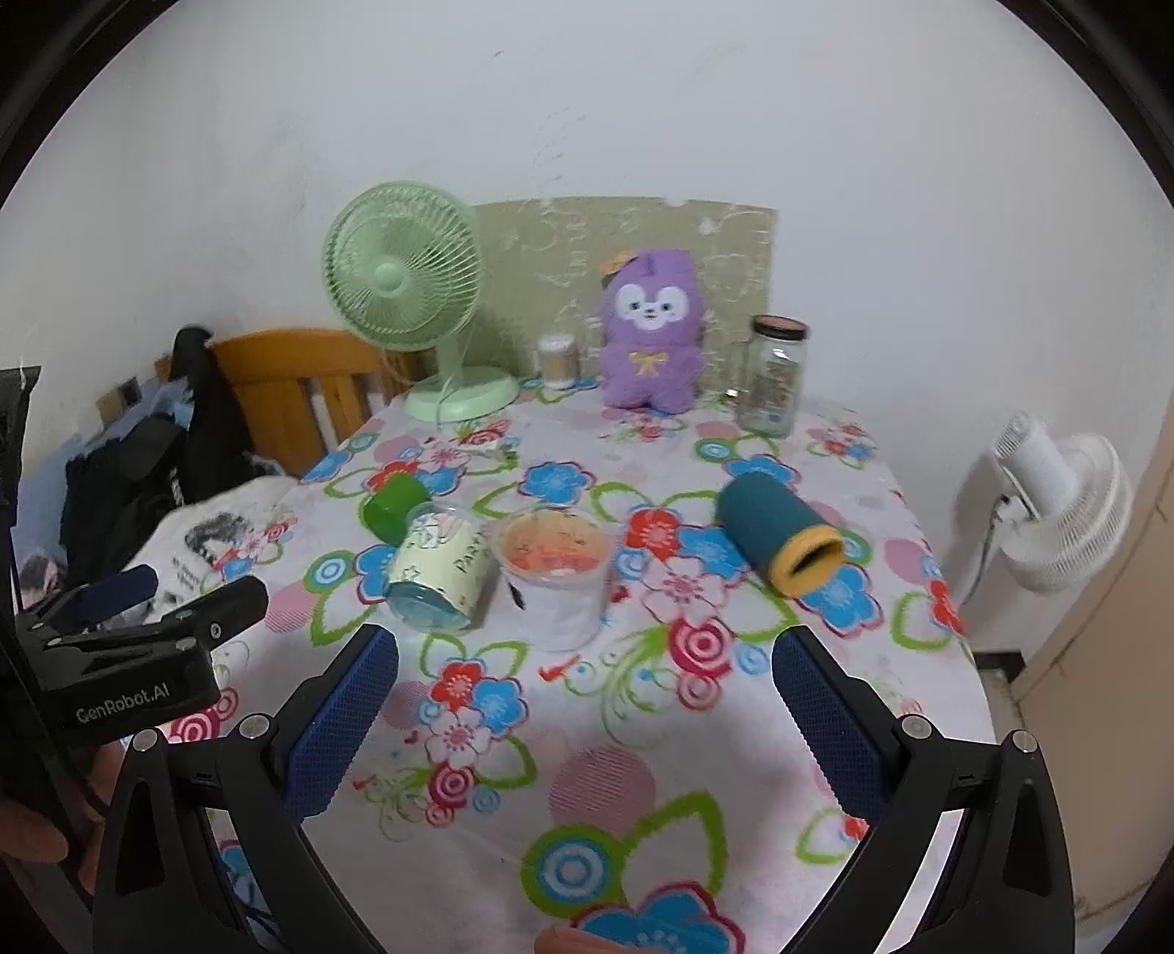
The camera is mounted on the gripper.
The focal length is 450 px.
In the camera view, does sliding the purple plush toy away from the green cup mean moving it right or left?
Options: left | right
right
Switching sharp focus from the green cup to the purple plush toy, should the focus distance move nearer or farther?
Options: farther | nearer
farther
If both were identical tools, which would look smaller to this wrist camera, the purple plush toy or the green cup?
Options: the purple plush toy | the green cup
the purple plush toy
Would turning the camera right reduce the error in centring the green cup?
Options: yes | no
no
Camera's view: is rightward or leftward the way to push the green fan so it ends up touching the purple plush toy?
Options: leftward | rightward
rightward
